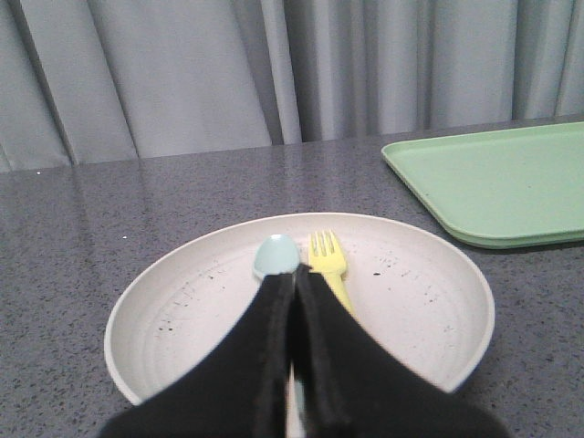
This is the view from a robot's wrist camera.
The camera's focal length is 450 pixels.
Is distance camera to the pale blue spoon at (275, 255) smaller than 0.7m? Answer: yep
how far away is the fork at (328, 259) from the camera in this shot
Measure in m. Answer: 0.305m
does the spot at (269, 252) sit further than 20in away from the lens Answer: nope
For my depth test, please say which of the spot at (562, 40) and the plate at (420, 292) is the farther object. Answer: the spot at (562, 40)
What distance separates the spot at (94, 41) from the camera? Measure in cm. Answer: 57.9cm
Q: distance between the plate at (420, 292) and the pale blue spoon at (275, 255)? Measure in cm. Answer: 10.0cm
